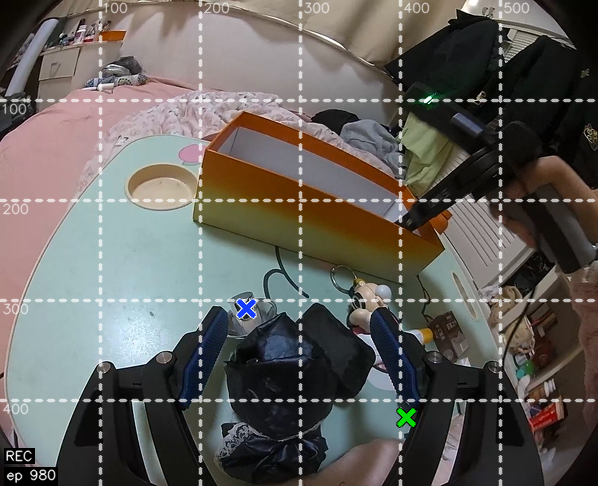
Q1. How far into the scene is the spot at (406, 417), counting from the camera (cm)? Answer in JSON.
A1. {"value_cm": 13.5}

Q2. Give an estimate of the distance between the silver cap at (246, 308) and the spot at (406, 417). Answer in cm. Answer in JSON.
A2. {"value_cm": 15.7}

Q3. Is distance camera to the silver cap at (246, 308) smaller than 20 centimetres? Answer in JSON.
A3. {"value": true}

